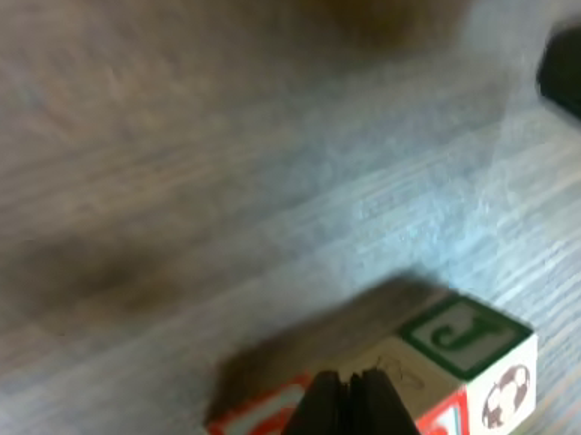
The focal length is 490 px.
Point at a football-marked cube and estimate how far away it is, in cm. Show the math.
Position in the image: (470, 339)
Edges: (446, 298), (520, 424)
Apparent size = sqrt((520 - 446)**2 + (424 - 298)**2) = 146 px
Real size ~ 4.3 cm
Distance = focal length * real size / apparent size = 490 * 4.3 / 146 = 14.4 cm
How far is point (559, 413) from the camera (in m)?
0.234
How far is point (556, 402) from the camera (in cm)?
22.8
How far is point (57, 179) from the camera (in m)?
0.084
